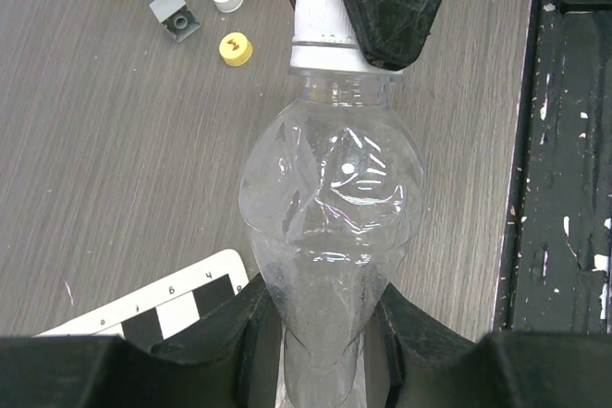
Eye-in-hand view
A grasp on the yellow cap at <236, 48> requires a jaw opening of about 3.0 cm.
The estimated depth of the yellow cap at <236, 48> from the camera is 38.5 cm.
